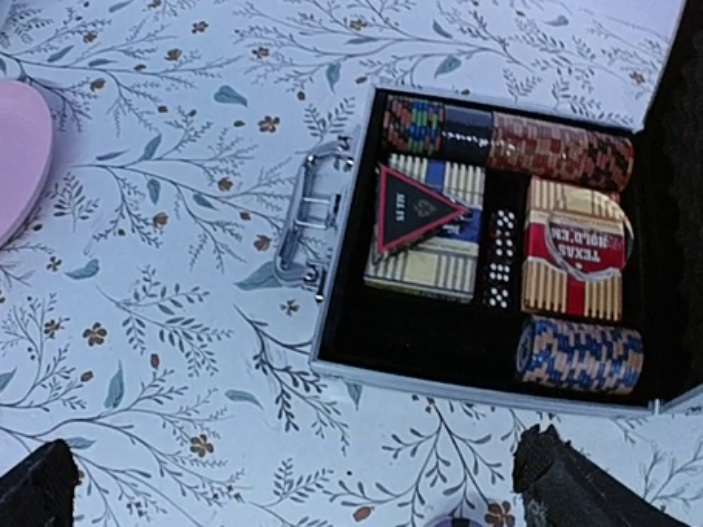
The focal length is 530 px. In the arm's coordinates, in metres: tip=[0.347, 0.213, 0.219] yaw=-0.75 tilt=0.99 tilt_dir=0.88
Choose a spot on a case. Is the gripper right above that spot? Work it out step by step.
Case: at (702, 200)
Spot straight below the gripper: (334, 487)
Offset right in the image ≈ 0.220 m
Offset up in the image ≈ 0.117 m
Image right, in the arm's axes = (cos(yaw), sin(yaw)) = (cos(-0.75), sin(-0.75)) = (0.732, -0.682)
Image up, in the arm's axes = (-sin(yaw), cos(yaw)) = (0.682, 0.732)
Move = offset right × image right + offset up × image up = 0.220 × (0.732, -0.682) + 0.117 × (0.682, 0.732) = (0.241, -0.064) m
Goal = tip + move = (0.347, 0.213) + (0.241, -0.064) = (0.588, 0.149) m
Distance to move = √(0.241² + (-0.064)²) = 0.249 m
Lined up (within 0.02 m)? 0.249 ≥ 0.02, so no
